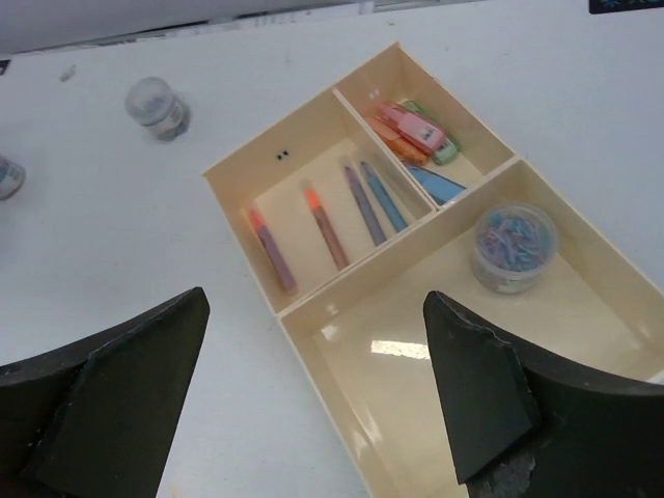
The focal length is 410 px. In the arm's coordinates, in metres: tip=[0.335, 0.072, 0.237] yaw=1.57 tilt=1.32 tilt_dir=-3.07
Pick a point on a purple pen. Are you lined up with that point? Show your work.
Purple pen: pixel (377, 232)
Spot straight below the gripper: (398, 376)
Offset right in the image ≈ -0.009 m
Offset up in the image ≈ 0.128 m
Image right, in the arm's axes = (cos(yaw), sin(yaw)) = (cos(1.57), sin(1.57)) = (0.001, 1.000)
Image up, in the arm's axes = (-sin(yaw), cos(yaw)) = (-1.000, 0.001)
Move = offset right × image right + offset up × image up = -0.009 × (0.001, 1.000) + 0.128 × (-1.000, 0.001) = (-0.128, -0.009) m
New position = tip + move = (0.335, 0.072) + (-0.128, -0.009) = (0.207, 0.063) m
Length of the move = √((-0.128)² + (-0.009)²) = 0.128 m
Lined up (within 0.02 m)? 0.128 ≥ 0.02, so no
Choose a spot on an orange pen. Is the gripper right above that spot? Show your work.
Orange pen: pixel (333, 243)
Spot straight below the gripper: (398, 376)
Offset right in the image ≈ -0.051 m
Offset up in the image ≈ 0.122 m
Image right, in the arm's axes = (cos(yaw), sin(yaw)) = (cos(1.57), sin(1.57)) = (0.001, 1.000)
Image up, in the arm's axes = (-sin(yaw), cos(yaw)) = (-1.000, 0.001)
Move = offset right × image right + offset up × image up = -0.051 × (0.001, 1.000) + 0.122 × (-1.000, 0.001) = (-0.122, -0.051) m
New position = tip + move = (0.335, 0.072) + (-0.122, -0.051) = (0.213, 0.021) m
Length of the move = √((-0.122)² + (-0.051)²) = 0.132 m
Lined up (within 0.02 m)? 0.132 ≥ 0.02, so no
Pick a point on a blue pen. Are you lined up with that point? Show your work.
Blue pen: pixel (375, 184)
Spot straight below the gripper: (398, 376)
Offset right in the image ≈ -0.009 m
Offset up in the image ≈ 0.180 m
Image right, in the arm's axes = (cos(yaw), sin(yaw)) = (cos(1.57), sin(1.57)) = (0.001, 1.000)
Image up, in the arm's axes = (-sin(yaw), cos(yaw)) = (-1.000, 0.001)
Move = offset right × image right + offset up × image up = -0.009 × (0.001, 1.000) + 0.180 × (-1.000, 0.001) = (-0.180, -0.009) m
New position = tip + move = (0.335, 0.072) + (-0.180, -0.009) = (0.155, 0.063) m
Length of the move = √((-0.180)² + (-0.009)²) = 0.180 m
Lined up (within 0.02 m)? 0.180 ≥ 0.02, so no
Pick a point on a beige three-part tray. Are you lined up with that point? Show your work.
Beige three-part tray: pixel (351, 322)
Spot straight below the gripper: (398, 376)
Offset right in the image ≈ -0.039 m
Offset up in the image ≈ 0.049 m
Image right, in the arm's axes = (cos(yaw), sin(yaw)) = (cos(1.57), sin(1.57)) = (0.001, 1.000)
Image up, in the arm's axes = (-sin(yaw), cos(yaw)) = (-1.000, 0.001)
Move = offset right × image right + offset up × image up = -0.039 × (0.001, 1.000) + 0.049 × (-1.000, 0.001) = (-0.049, -0.039) m
New position = tip + move = (0.335, 0.072) + (-0.049, -0.039) = (0.286, 0.033) m
Length of the move = √((-0.049)² + (-0.039)²) = 0.063 m
Lined up (within 0.02 m)? 0.063 ≥ 0.02, so no
